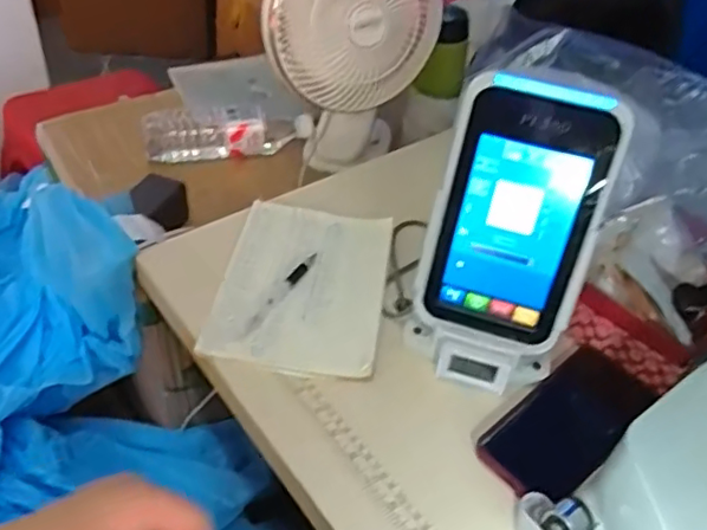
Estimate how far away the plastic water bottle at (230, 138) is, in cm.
91.3
